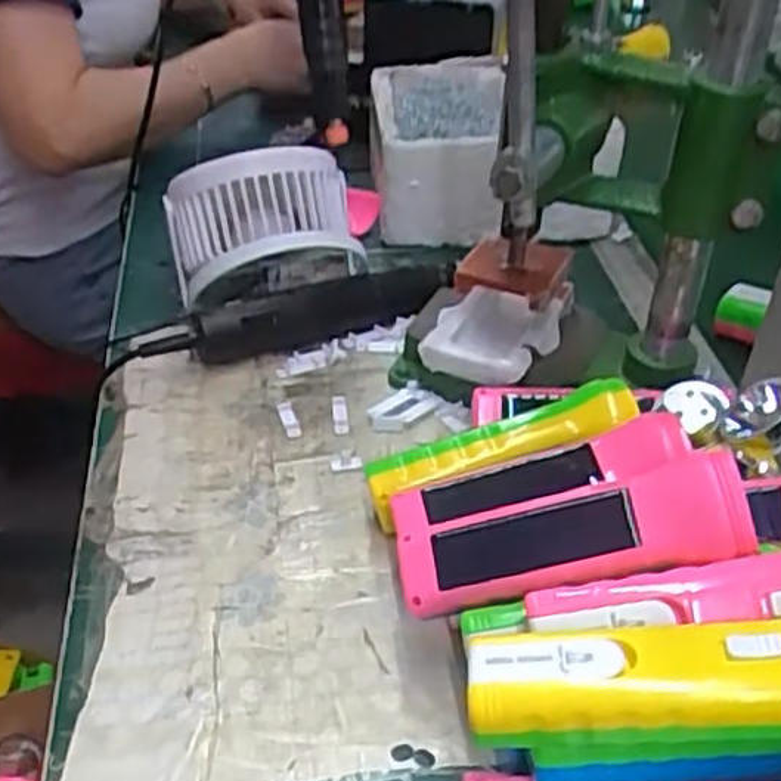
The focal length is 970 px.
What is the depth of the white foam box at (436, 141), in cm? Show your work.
Edges: (438, 62), (438, 247)
Physical span ≈ 16.9 cm
Apparent span = 247 - 62 = 185 px
Distance from the camera = focal length * physical span / apparent span = 970 * 16.9 / 185 = 88.6 cm
